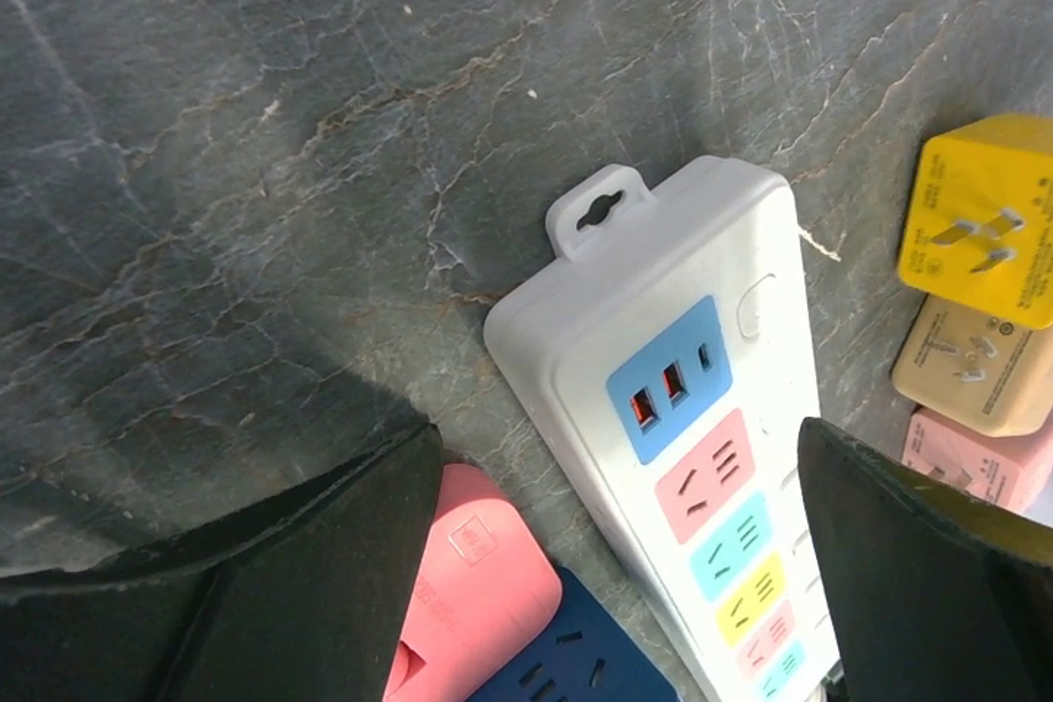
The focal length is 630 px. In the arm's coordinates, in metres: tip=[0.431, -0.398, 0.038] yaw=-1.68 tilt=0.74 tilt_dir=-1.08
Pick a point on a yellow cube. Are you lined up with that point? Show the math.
Yellow cube: pixel (1031, 182)
Where the gripper would land if it went straight down: (613, 431)
Gap right in the image ~ 0.171 m
Gap up in the image ~ 0.037 m
Image right, in the arm's axes = (cos(yaw), sin(yaw)) = (cos(-1.68), sin(-1.68)) = (-0.109, -0.994)
Image up, in the arm's axes = (-sin(yaw), cos(yaw)) = (0.994, -0.109)
Move = gap right * image right + gap up * image up = 0.171 * (-0.109, -0.994) + 0.037 * (0.994, -0.109) = (0.018, -0.174) m
New position = tip + move = (0.431, -0.398) + (0.018, -0.174) = (0.449, -0.572) m
Length of the move = sqrt(0.018**2 + (-0.174)**2) = 0.175 m
Lined up (within 0.02 m)? 0.175 >= 0.02, so no
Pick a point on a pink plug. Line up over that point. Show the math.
Pink plug: pixel (484, 603)
Where the gripper would land if it went straight down: (613, 431)
Gap right in the image ~ -0.032 m
Gap up in the image ~ -0.050 m
Image right, in the arm's axes = (cos(yaw), sin(yaw)) = (cos(-1.68), sin(-1.68)) = (-0.109, -0.994)
Image up, in the arm's axes = (-sin(yaw), cos(yaw)) = (0.994, -0.109)
Move = gap right * image right + gap up * image up = -0.032 * (-0.109, -0.994) + (-0.050) * (0.994, -0.109) = (-0.046, 0.037) m
New position = tip + move = (0.431, -0.398) + (-0.046, 0.037) = (0.385, -0.361) m
Length of the move = sqrt((-0.046)**2 + 0.037**2) = 0.059 m
Already lined up (within 0.02 m)? 0.059 >= 0.02, so no
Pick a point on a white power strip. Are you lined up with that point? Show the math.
White power strip: pixel (651, 344)
Where the gripper would land if it went straight down: (613, 431)
Gap right in the image ~ 0.009 m
Gap up in the image ~ 0.022 m
Image right, in the arm's axes = (cos(yaw), sin(yaw)) = (cos(-1.68), sin(-1.68)) = (-0.109, -0.994)
Image up, in the arm's axes = (-sin(yaw), cos(yaw)) = (0.994, -0.109)
Move = gap right * image right + gap up * image up = 0.009 * (-0.109, -0.994) + 0.022 * (0.994, -0.109) = (0.021, -0.011) m
New position = tip + move = (0.431, -0.398) + (0.021, -0.011) = (0.452, -0.409) m
Length of the move = sqrt(0.021**2 + (-0.011)**2) = 0.024 m
Lined up (within 0.02 m)? 0.024 >= 0.02, so no
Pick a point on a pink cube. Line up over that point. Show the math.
Pink cube: pixel (996, 468)
Where the gripper would land if it went straight down: (613, 431)
Gap right in the image ~ 0.229 m
Gap up in the image ~ -0.114 m
Image right, in the arm's axes = (cos(yaw), sin(yaw)) = (cos(-1.68), sin(-1.68)) = (-0.109, -0.994)
Image up, in the arm's axes = (-sin(yaw), cos(yaw)) = (0.994, -0.109)
Move = gap right * image right + gap up * image up = 0.229 * (-0.109, -0.994) + (-0.114) * (0.994, -0.109) = (-0.138, -0.215) m
New position = tip + move = (0.431, -0.398) + (-0.138, -0.215) = (0.293, -0.613) m
Length of the move = sqrt((-0.138)**2 + (-0.215)**2) = 0.255 m
Already lined up (within 0.02 m)? 0.255 >= 0.02, so no
